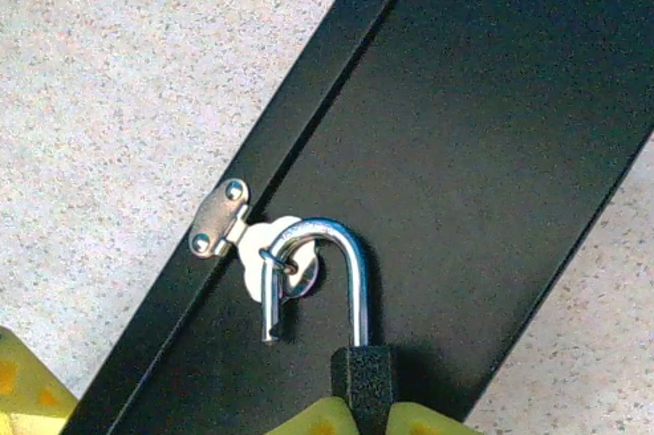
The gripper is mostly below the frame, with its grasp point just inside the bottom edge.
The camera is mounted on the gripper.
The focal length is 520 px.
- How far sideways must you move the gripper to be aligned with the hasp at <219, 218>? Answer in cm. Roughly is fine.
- left 4 centimetres
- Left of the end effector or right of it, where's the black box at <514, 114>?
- right
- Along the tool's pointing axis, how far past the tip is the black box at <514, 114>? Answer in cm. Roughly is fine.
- approx. 5 centimetres
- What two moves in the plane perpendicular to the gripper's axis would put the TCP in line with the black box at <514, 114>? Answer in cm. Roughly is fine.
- right 3 centimetres, up 5 centimetres
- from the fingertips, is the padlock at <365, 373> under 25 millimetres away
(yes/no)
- yes
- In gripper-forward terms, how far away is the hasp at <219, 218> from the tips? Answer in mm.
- approx. 54 millimetres
